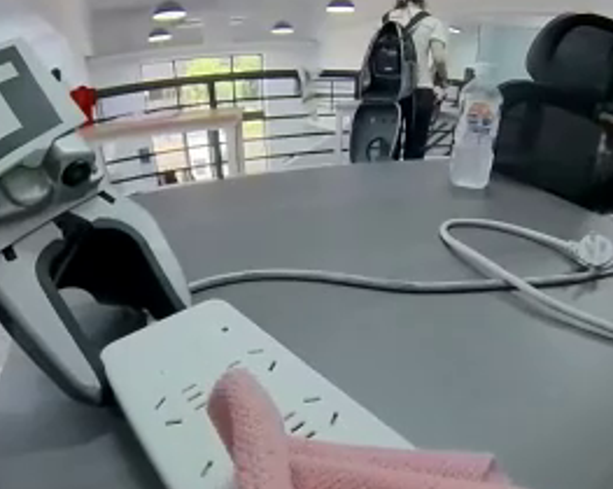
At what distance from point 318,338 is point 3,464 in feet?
0.682

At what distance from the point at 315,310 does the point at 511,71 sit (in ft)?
20.209

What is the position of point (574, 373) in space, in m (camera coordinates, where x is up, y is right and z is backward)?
(-0.078, 0.186, -0.200)

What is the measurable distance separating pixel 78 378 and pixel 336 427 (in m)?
0.129

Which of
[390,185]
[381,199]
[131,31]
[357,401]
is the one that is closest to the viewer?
[357,401]

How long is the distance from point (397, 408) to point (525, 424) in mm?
75

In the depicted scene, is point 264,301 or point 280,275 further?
point 280,275

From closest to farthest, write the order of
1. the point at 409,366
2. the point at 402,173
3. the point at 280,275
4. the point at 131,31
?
the point at 409,366 < the point at 280,275 < the point at 402,173 < the point at 131,31

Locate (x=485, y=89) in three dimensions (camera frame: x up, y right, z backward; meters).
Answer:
(0.259, 0.288, -0.545)

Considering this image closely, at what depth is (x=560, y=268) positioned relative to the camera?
13.27 inches

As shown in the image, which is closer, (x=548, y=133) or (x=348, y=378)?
(x=348, y=378)

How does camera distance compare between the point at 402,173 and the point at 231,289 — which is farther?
the point at 402,173

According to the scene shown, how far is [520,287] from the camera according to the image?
0.283 metres

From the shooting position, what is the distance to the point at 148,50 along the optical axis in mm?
4850

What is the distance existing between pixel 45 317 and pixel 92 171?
0.300ft

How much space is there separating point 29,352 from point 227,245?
0.235 meters

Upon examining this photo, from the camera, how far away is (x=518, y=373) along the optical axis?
200mm

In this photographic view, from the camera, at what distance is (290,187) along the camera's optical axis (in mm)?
571

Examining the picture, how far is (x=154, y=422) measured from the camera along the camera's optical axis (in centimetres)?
12.9

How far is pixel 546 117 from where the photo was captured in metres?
0.659

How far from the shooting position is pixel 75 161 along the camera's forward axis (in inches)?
6.78

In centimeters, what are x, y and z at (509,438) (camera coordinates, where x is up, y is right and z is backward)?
(-9.7, 11.2, -15.6)

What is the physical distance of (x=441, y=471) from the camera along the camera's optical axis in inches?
4.32
